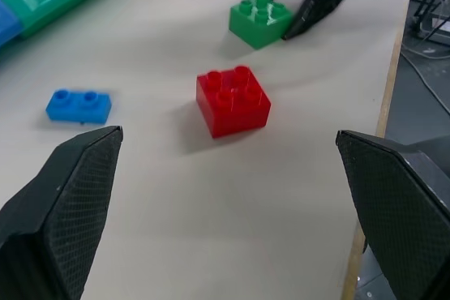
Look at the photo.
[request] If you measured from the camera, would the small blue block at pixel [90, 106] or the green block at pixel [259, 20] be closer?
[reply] small blue block
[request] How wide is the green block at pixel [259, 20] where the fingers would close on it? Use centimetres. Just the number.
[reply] 3.9
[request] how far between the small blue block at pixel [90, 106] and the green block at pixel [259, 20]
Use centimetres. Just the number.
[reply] 12.6
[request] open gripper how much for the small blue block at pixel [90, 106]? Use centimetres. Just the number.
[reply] 1.7
